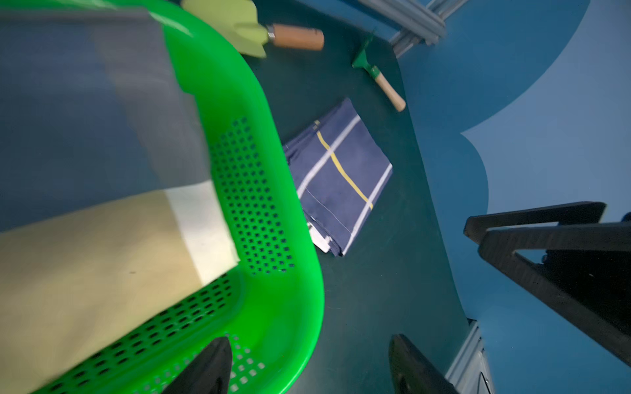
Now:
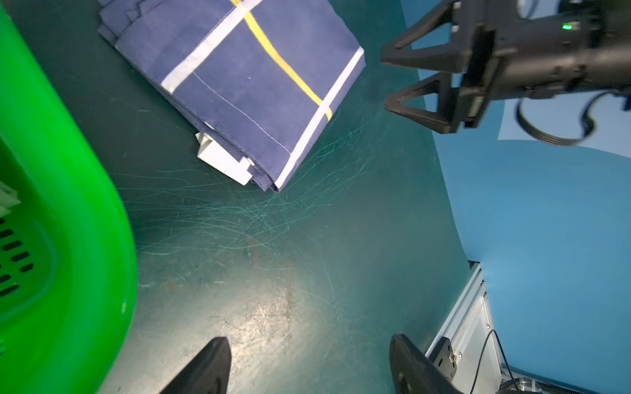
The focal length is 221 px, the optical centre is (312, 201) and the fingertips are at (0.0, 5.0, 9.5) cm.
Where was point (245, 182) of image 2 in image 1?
[326, 251]
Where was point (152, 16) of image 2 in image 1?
[293, 163]
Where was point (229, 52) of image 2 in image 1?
[322, 174]
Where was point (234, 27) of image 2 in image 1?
[326, 161]
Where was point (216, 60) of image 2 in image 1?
[316, 179]
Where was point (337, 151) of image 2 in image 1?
[374, 229]
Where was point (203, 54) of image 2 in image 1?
[310, 177]
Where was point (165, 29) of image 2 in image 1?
[297, 167]
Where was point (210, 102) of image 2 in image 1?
[313, 204]
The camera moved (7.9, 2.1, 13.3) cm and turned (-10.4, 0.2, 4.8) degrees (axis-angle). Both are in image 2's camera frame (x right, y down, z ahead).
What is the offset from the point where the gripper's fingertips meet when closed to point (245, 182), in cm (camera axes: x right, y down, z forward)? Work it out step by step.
In image 1: (326, 251)
Lens distortion: small
With the camera's turn undone = (326, 251) rotated by (10.4, -0.2, -4.8) degrees = (327, 209)
Parallax in x = 327 - 245 = 82 px
Pixels from centre = 327 - 312 = 15 px
Depth = (focal length * move right - pixels from centre * move ahead) / parallax = (221 * 7.9 - 15 * 13.3) / 82 = (1745.9 - 199.5) / 82 = 1546.4 / 82 = 18.9 cm
Right of the camera = (x - centre x) * depth / focal length = (245 - 312) * 18.9 / 221 = -5.7 cm
Down from the camera = (y - centre y) * depth / focal length = (182 - 201) * 18.9 / 221 = -1.6 cm
From the fingertips = (right, down, depth) - fingertips = (-5.7, -1.6, 18.9) - (0.0, 5.0, 9.5) = (-5.7, -6.6, 9.4) cm
Between the fingers? no
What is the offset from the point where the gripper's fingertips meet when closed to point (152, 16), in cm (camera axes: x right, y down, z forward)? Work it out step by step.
In image 1: (293, 163)
Lens distortion: small
With the camera's turn undone = (293, 163) rotated by (10.4, -0.2, -4.8) degrees = (286, 122)
Parallax in x = 286 - 152 = 134 px
Pixels from centre = 286 - 312 = -26 px
Depth = (focal length * move right - pixels from centre * move ahead) / parallax = (221 * 7.9 - (-26) * 13.3) / 134 = (1745.9 - (-345.8)) / 134 = 2091.7 / 134 = 15.6 cm
Right of the camera: about -11.3 cm
Down from the camera: about -12.3 cm
From the fingertips = (right, down, depth) - fingertips = (-11.3, -12.3, 15.6) - (0.0, 5.0, 9.5) = (-11.3, -17.3, 6.1) cm
Between the fingers? no
